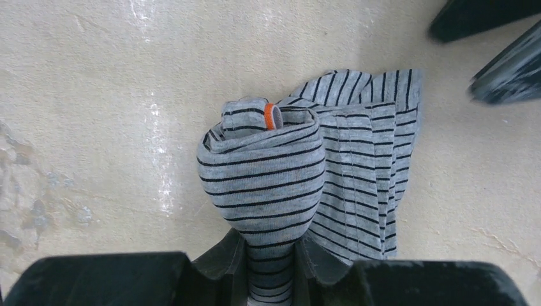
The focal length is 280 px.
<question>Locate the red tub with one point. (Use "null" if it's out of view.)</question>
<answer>null</answer>
